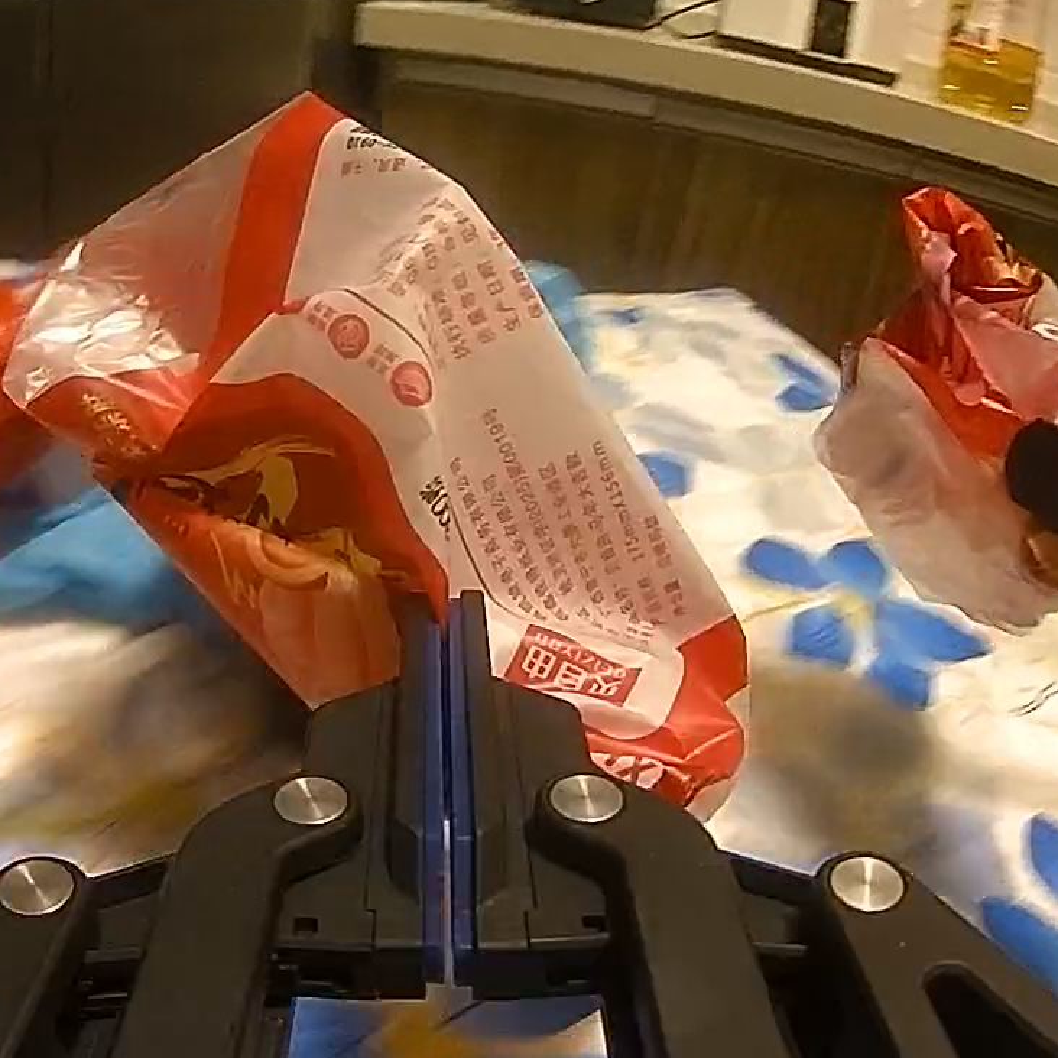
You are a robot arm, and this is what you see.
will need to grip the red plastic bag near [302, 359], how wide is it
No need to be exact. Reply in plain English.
Looks like 67 mm.

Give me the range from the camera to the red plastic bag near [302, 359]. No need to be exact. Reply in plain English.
I'd say 125 mm.

